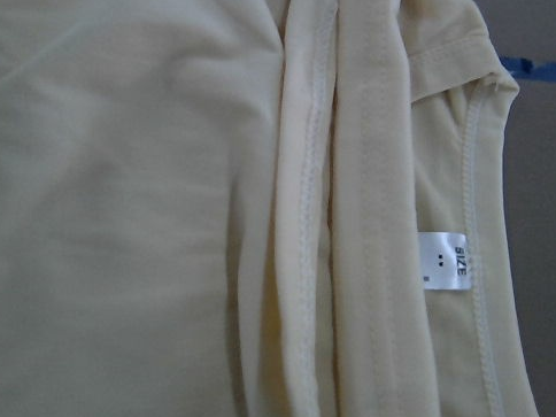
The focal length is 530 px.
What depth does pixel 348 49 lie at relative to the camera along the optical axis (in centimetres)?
19.9

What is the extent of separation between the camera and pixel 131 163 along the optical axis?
0.608ft

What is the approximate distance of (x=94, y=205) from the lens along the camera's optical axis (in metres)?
0.180

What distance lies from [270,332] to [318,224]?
39 mm

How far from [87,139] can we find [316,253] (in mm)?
89

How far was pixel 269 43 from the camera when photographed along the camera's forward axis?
0.663ft

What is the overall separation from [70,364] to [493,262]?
5.84 inches

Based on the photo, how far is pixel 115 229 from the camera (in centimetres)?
17.8

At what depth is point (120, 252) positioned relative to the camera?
0.176 meters

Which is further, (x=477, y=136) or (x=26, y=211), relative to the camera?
(x=477, y=136)

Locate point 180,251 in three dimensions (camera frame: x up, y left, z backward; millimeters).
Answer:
(-14, 33, -179)

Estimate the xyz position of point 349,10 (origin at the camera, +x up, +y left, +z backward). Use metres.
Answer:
(0.077, -0.028, -0.205)

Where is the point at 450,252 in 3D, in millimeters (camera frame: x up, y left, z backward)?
(-16, -62, -195)

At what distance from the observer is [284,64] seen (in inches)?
7.87

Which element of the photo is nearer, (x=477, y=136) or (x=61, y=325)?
(x=61, y=325)

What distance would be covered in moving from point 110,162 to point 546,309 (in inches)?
6.57

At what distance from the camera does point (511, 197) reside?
0.212 metres

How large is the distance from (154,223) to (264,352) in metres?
0.056

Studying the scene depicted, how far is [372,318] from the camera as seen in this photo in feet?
0.558

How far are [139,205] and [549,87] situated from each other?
7.00 inches
